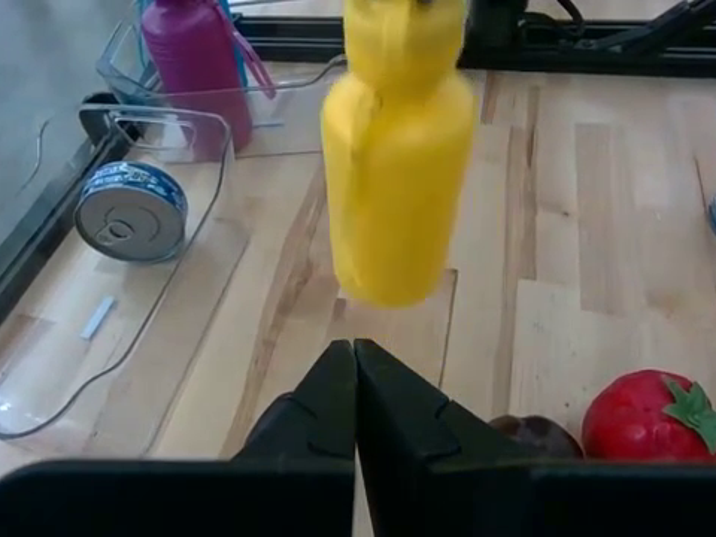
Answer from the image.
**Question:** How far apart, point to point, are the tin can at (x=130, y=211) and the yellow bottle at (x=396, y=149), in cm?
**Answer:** 25.2cm

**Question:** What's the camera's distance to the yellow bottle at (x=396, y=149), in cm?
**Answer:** 19.5cm

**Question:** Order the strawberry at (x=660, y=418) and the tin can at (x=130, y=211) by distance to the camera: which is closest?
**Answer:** the strawberry

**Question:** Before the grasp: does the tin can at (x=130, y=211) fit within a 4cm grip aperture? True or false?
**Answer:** false

